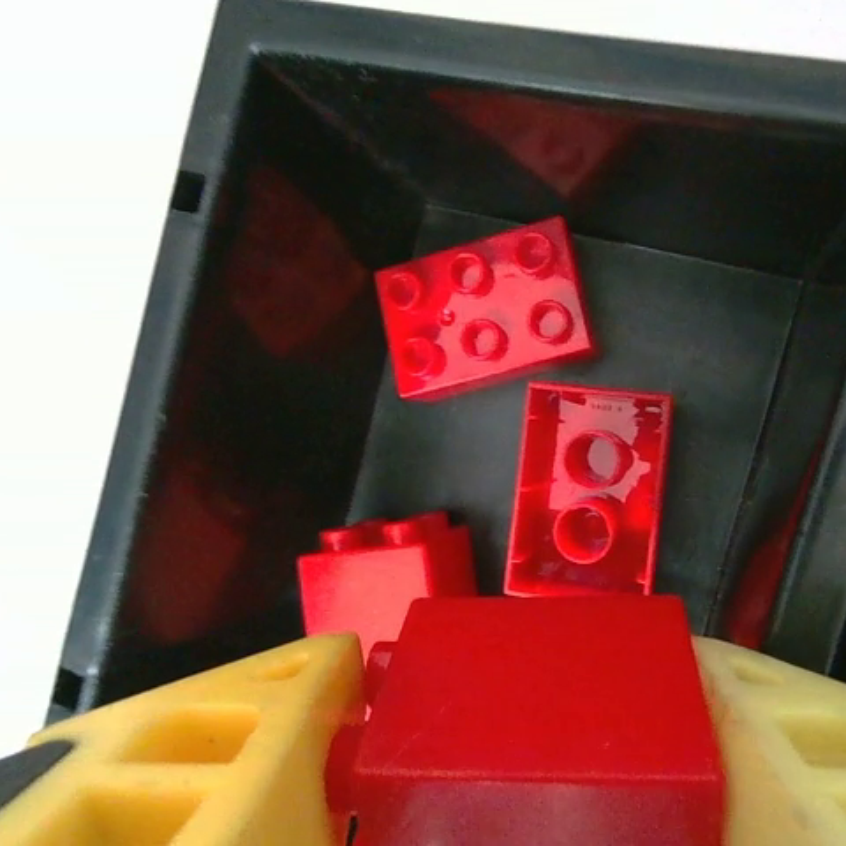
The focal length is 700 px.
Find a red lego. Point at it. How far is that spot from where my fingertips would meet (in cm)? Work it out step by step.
Where the fingertips would meet: pixel (521, 670), depth ~ 9.4 cm
Red lego: pixel (531, 714), depth ~ 7.3 cm
Ahead = object depth - fingertip depth = 7.3 - 9.4 = -2.1 cm
Right of the fingertips ~ 0.1 cm
Down from the fingertips ~ -0.3 cm
Straight-line distance = sqrt(ahead**2 + right**2 + down**2) = sqrt((-2.1)**2 + 0.1**2 + (-0.3)**2) = 2.1 cm
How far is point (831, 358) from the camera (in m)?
0.104
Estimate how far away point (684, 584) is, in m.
0.167
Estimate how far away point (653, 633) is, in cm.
8.3
